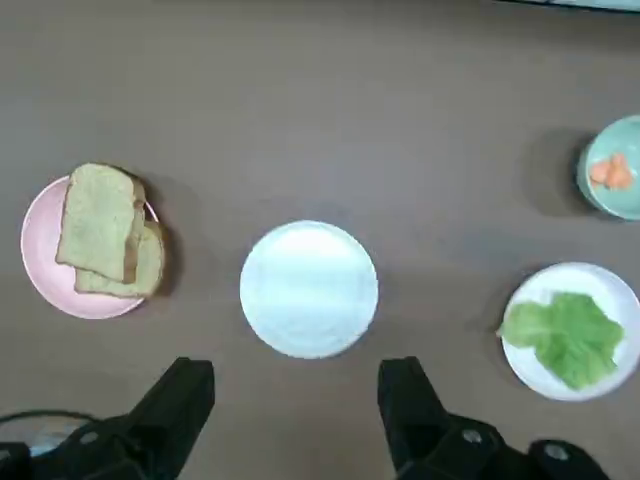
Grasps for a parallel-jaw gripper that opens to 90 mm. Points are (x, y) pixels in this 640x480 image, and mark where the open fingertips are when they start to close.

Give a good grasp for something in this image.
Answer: [[292, 216], [318, 276]]

